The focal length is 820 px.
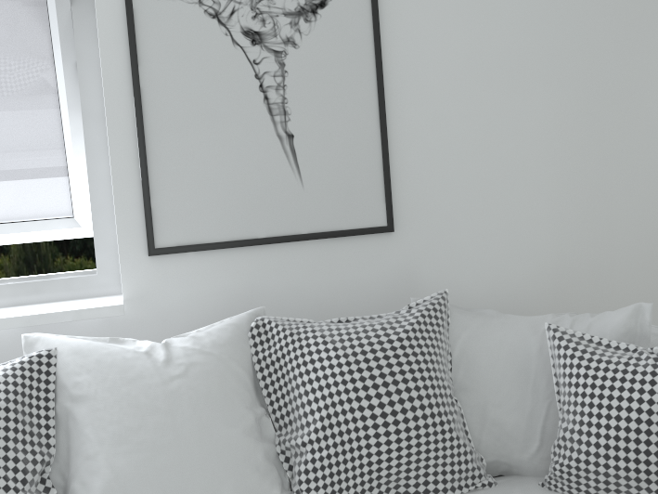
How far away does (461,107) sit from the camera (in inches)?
98.8

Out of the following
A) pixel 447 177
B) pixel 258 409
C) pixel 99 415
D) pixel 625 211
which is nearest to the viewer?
pixel 99 415

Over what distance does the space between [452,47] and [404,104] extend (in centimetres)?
24

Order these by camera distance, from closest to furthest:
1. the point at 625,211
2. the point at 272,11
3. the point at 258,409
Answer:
the point at 258,409
the point at 272,11
the point at 625,211

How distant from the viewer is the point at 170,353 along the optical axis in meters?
1.94

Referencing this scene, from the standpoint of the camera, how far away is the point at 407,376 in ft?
6.37

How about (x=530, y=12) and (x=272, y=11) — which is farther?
(x=530, y=12)

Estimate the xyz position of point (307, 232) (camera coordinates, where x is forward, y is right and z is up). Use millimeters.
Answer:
(2403, -62, 42)

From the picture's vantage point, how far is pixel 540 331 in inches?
82.1

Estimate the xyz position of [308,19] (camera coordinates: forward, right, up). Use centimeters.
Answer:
(236, -6, 65)

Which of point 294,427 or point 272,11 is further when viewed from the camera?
point 272,11

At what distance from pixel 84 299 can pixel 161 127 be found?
0.54 metres

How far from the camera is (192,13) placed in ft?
7.46

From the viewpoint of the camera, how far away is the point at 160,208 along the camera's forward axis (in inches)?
90.2

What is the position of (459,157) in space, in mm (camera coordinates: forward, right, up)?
(2519, 403, 276)

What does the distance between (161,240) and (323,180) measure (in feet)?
1.62

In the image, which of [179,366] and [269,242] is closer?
[179,366]

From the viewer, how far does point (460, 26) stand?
98.0 inches

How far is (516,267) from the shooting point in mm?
2596

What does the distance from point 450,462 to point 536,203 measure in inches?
39.8

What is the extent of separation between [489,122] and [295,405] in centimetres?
112

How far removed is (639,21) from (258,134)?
1.32m

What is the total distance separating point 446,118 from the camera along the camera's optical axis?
250cm
